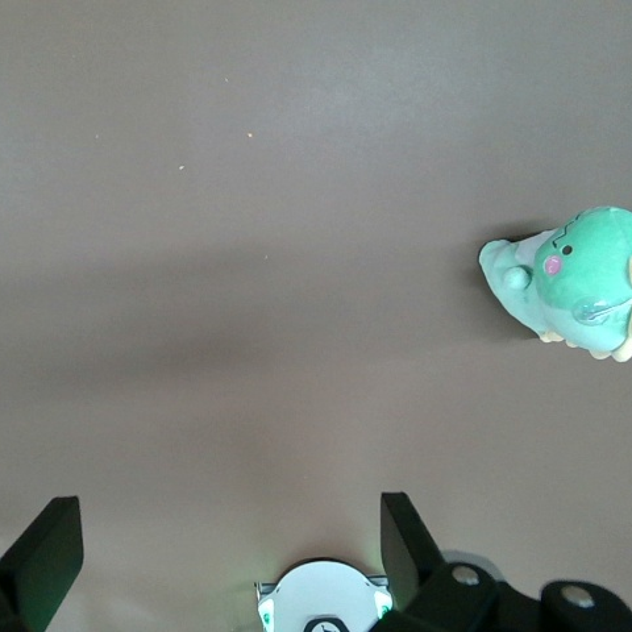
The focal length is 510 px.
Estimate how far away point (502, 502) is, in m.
0.67
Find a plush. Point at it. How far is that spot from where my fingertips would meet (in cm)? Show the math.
Where the fingertips would meet: at (231, 503), depth ≈ 16.4 cm
Plush: at (591, 283), depth ≈ 41.5 cm
Ahead = object depth − fingertip depth = 41.5 − 16.4 = 25.1 cm
Right of the fingertips ≈ 27.9 cm
Down from the fingertips ≈ -8.8 cm
Straight-line distance = √(ahead² + right² + down²) = √(25.1² + 27.9² + (-8.8)²) = 38.5 cm
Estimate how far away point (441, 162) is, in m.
0.55
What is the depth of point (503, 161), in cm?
55.1
